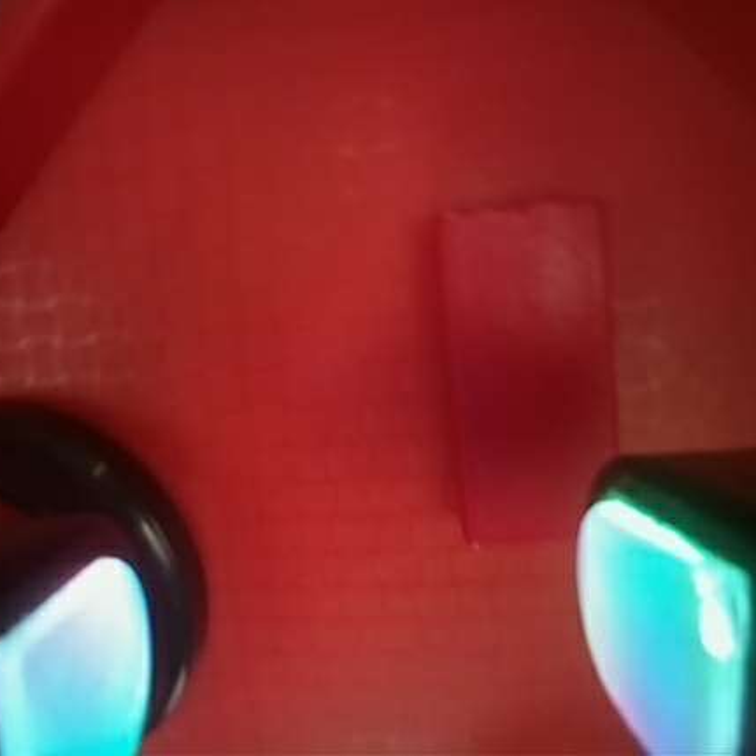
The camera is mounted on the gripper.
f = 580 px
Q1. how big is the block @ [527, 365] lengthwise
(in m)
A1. 0.060 m

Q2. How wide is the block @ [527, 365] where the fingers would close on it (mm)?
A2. 29 mm

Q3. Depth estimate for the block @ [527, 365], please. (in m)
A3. 0.102 m

